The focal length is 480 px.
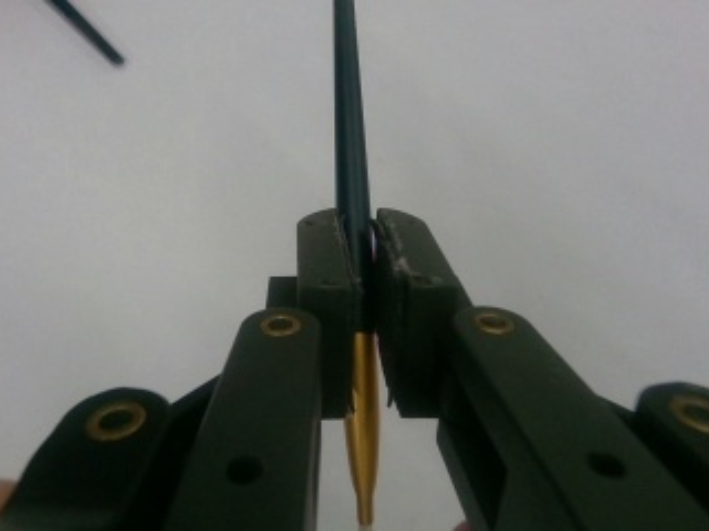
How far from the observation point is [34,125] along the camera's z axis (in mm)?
212

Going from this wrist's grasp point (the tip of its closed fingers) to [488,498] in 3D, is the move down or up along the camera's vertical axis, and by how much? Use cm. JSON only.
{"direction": "down", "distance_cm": 2.5}

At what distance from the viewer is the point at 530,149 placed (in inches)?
8.60

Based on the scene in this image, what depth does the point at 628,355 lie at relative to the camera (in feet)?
0.61

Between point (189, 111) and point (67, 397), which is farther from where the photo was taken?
point (189, 111)

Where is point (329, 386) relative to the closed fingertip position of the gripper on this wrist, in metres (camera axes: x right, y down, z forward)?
(-0.006, 0.015, -0.029)

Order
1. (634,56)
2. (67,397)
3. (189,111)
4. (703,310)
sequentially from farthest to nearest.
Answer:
(634,56) → (189,111) → (703,310) → (67,397)

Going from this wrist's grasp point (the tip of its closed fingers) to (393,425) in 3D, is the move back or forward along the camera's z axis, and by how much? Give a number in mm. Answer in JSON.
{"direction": "forward", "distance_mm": 61}

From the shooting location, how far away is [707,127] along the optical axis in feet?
0.74

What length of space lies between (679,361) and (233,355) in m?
0.18

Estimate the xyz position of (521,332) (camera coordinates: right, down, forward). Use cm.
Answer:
(2.5, 1.0, 7.5)

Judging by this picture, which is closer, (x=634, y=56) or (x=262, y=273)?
(x=262, y=273)

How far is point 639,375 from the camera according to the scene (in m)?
0.18

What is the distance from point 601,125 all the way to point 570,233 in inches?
2.33

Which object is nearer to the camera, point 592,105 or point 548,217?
point 548,217

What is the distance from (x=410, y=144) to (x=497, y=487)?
17.3cm

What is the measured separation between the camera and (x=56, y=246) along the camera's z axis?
192mm

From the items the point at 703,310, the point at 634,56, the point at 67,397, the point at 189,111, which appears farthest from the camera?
the point at 634,56

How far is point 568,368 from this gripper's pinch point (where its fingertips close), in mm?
54

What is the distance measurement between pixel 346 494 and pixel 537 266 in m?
0.11

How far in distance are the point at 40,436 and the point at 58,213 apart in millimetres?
91

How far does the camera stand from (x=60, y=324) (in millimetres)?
180

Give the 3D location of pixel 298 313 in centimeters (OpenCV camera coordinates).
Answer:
(-0.9, 0.8, 7.9)

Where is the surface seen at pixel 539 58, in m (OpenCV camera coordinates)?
(0.089, -0.100, 0.238)

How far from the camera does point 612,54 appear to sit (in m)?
0.24

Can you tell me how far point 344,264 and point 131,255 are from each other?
136 millimetres

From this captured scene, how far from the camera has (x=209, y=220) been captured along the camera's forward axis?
0.20m
